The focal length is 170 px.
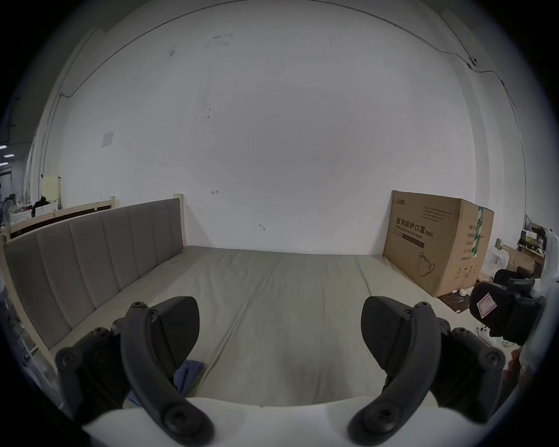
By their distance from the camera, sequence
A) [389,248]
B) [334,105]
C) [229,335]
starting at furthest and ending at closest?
[389,248] > [334,105] > [229,335]

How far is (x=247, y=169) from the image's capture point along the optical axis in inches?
40.35

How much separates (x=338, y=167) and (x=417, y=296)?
893 millimetres

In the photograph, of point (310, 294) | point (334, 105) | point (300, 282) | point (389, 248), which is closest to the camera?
point (310, 294)

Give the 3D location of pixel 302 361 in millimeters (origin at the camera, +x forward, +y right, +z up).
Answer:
(340, 60, -365)

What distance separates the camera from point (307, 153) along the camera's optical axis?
99.2cm

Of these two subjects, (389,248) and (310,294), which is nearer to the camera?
(310,294)

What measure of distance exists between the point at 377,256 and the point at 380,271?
0.914 feet

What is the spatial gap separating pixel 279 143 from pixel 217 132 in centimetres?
43.5

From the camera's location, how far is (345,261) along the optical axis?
1.00 m

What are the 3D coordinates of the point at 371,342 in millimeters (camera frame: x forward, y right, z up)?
(71, 53, -69)

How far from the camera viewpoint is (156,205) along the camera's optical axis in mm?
777

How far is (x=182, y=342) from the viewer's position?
6.3 cm

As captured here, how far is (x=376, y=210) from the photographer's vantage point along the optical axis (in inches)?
41.85

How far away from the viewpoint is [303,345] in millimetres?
393

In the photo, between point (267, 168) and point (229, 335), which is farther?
point (267, 168)

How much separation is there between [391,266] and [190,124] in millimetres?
1721

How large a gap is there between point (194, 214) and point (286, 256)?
0.72 meters

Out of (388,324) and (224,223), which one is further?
(224,223)

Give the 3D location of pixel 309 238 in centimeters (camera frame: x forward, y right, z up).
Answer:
(111.7, 19.9, -9.6)

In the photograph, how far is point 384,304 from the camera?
0.231 ft

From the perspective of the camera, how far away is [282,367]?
0.32m

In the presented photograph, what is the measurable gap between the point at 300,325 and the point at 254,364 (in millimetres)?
207
